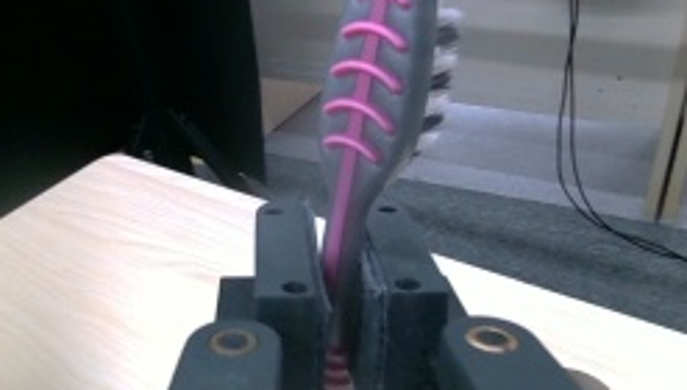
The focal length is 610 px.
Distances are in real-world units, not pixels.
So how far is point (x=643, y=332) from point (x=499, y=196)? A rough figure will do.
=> Around 1363 mm.
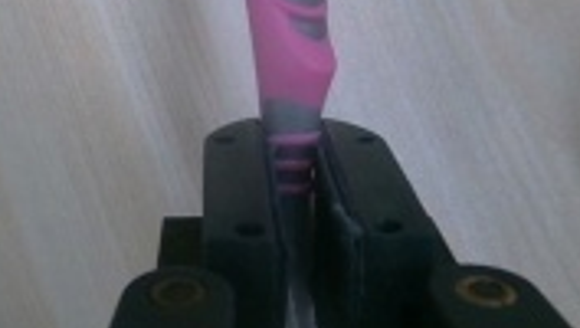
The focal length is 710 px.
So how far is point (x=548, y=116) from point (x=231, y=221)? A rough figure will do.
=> Around 118 mm.
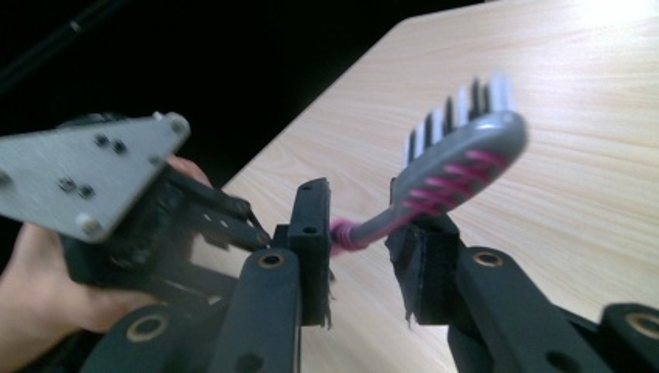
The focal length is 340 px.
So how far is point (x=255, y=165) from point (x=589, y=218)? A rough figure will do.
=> Around 439 mm.
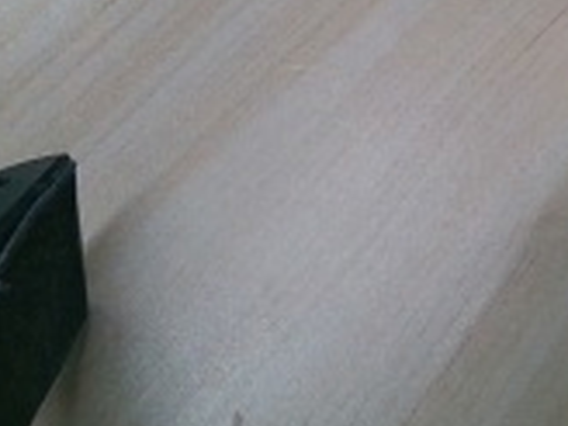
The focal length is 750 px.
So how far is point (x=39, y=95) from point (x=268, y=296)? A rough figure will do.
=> Around 53 mm.
